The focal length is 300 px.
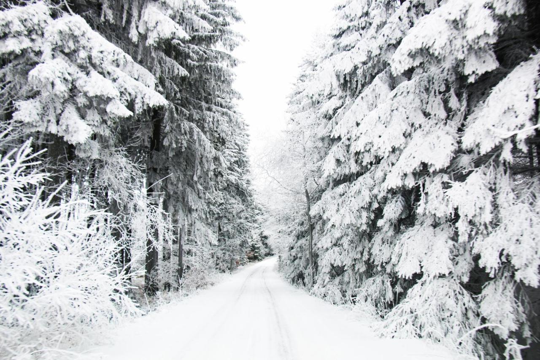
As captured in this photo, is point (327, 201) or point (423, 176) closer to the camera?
point (423, 176)

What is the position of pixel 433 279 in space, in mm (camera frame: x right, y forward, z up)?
(3179, 5742, -1923)

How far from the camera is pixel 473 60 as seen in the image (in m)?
4.86

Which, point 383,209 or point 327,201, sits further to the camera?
point 327,201

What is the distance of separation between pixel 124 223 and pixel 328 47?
9646mm

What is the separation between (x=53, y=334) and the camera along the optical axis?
4.39 metres

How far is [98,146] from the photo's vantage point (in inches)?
254

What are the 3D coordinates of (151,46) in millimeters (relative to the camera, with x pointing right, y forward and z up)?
(-3057, 7621, 3432)

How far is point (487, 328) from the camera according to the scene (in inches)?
208

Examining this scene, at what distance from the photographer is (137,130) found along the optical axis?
31.1 feet

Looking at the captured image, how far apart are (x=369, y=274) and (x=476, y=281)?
3872 mm

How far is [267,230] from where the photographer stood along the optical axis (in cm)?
2870

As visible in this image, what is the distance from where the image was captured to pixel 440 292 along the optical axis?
5422 mm

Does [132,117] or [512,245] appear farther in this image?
[132,117]

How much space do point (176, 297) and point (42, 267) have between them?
8.85 metres

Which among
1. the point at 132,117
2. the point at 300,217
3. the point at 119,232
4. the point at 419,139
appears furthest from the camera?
the point at 300,217

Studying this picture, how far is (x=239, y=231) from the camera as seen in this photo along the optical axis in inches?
1088

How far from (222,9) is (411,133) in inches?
364

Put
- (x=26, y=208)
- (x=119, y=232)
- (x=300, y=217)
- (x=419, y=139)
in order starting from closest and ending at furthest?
(x=26, y=208), (x=419, y=139), (x=119, y=232), (x=300, y=217)

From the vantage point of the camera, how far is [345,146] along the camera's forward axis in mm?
10047

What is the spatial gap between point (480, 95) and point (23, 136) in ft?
29.6

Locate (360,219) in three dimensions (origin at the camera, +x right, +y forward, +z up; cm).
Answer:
(266, 873, -117)

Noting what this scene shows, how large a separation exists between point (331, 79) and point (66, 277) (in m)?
8.01
